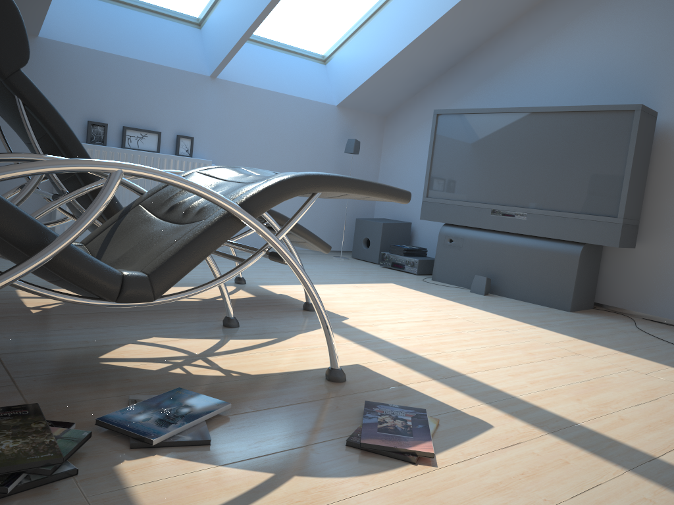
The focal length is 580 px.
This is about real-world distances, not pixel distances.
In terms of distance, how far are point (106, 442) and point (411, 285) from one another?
335cm

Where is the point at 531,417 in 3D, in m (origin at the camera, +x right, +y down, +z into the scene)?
(0.63, 0.54, 1.90)

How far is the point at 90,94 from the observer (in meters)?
4.38

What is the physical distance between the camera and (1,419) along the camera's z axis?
4.34 ft

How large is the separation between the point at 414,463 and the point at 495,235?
3.34 meters

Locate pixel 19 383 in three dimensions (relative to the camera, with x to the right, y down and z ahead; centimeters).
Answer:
(-93, 38, 170)

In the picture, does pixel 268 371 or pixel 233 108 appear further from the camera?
pixel 233 108

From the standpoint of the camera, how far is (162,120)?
4.76 metres

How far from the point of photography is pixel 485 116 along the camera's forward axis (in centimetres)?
466

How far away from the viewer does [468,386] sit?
84.7 inches

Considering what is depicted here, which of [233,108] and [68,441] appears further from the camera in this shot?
[233,108]

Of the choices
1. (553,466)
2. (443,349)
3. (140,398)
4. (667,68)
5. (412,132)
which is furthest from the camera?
(412,132)

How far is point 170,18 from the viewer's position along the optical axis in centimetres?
494

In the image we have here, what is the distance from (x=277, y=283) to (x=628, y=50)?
3.08 metres

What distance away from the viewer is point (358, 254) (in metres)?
5.86

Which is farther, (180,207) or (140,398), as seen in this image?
(180,207)

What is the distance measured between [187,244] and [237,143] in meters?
3.69

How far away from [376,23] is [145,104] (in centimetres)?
224

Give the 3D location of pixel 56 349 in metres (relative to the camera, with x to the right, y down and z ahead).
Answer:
(-0.98, 0.34, 2.04)

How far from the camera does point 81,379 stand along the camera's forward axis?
1790 mm

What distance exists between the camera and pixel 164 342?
2.28m

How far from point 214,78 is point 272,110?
63 centimetres

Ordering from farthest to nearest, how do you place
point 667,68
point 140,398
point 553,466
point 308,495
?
point 667,68 > point 140,398 > point 553,466 > point 308,495
